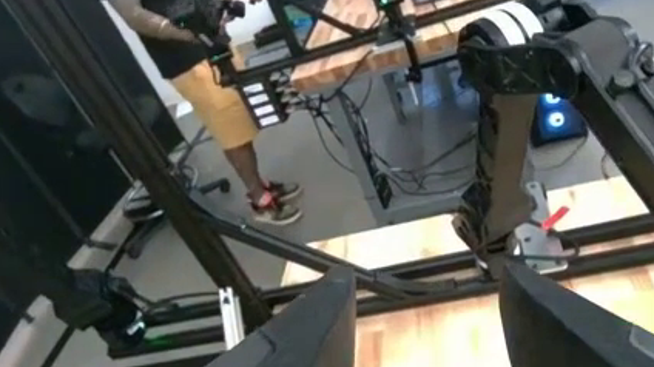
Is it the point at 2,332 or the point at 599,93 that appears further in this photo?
the point at 2,332

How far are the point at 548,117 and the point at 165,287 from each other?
196.0cm

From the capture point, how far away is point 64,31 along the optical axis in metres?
0.524

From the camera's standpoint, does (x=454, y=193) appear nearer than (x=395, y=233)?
No

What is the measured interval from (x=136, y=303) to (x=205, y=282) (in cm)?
160.8

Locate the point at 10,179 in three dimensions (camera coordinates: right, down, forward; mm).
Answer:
(-1564, -14, 2699)

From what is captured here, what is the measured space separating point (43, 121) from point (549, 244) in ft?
8.819

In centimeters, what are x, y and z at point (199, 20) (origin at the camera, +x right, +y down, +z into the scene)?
(-43.7, -57.0, 185.1)

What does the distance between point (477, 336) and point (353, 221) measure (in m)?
1.687

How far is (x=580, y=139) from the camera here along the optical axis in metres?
2.172

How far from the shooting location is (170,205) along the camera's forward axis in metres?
0.630

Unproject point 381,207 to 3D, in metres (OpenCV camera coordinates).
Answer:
(0.213, 0.091, 1.894)

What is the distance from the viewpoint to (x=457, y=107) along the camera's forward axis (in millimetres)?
2462

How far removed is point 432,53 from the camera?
151.8 cm

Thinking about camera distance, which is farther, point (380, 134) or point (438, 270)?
point (380, 134)

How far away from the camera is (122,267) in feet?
9.331

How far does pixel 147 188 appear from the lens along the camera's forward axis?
0.618 meters

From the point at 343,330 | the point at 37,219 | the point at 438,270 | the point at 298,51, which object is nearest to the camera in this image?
the point at 343,330

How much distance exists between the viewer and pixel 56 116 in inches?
108.29

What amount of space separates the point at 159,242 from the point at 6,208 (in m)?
0.719

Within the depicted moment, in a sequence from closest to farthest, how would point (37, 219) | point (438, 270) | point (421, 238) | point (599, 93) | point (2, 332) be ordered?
point (599, 93), point (438, 270), point (421, 238), point (2, 332), point (37, 219)

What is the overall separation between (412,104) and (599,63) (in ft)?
8.050

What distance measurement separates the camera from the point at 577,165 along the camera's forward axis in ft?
6.684
